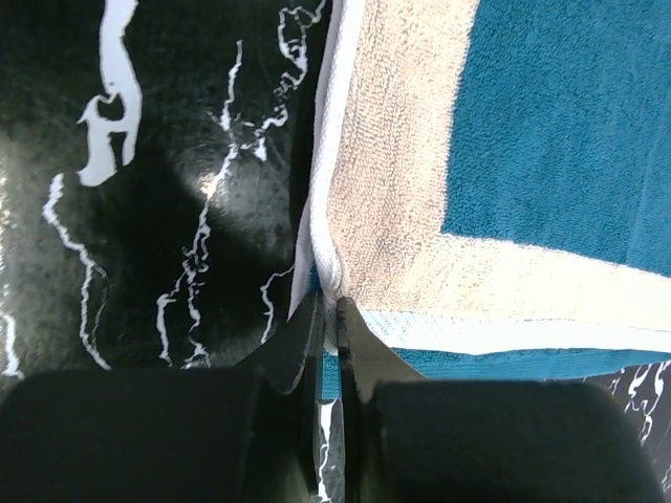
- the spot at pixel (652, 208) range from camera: 0.241 m
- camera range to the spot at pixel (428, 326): 0.179 m
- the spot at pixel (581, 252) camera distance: 0.216 m
